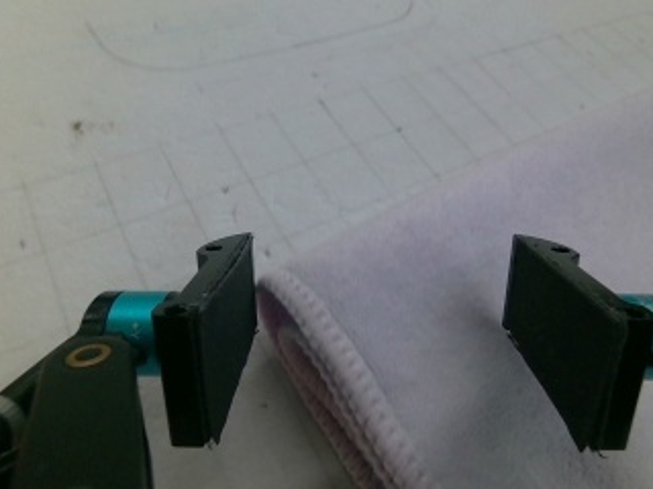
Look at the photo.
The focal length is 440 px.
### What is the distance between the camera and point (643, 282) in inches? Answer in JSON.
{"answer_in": 5.3}

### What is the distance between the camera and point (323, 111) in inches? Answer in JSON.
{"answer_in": 6.4}

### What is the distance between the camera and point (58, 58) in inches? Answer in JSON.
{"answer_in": 6.2}

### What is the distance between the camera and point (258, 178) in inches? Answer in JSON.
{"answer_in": 5.6}

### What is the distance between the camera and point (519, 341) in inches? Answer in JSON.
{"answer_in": 3.7}

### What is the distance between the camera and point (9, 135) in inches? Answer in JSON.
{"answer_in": 5.4}

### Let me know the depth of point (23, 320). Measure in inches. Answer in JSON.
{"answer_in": 4.3}

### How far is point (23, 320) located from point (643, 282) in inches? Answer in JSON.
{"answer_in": 6.9}

